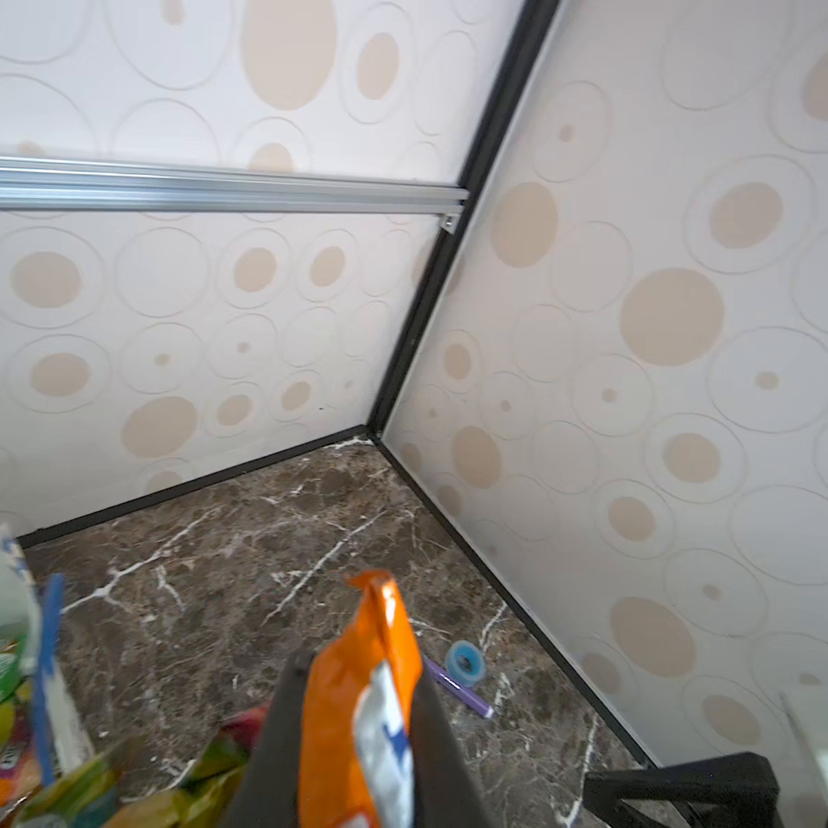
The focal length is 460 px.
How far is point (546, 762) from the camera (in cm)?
56.9
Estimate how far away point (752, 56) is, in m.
0.437
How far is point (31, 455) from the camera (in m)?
0.558
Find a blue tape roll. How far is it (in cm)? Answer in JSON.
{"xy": [466, 665], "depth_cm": 62.0}
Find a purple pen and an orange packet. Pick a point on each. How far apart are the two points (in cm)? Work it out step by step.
Purple pen: at (484, 708), depth ~ 58.3 cm
Orange packet: at (355, 769), depth ~ 6.3 cm
Offset across the image ~ 34.7 cm
Depth offset = 58.3 - 6.3 = 52.0 cm
Straight-line distance = sqrt(offset across the image**2 + depth offset**2) = sqrt(34.7**2 + 52.0**2) = 62.5 cm
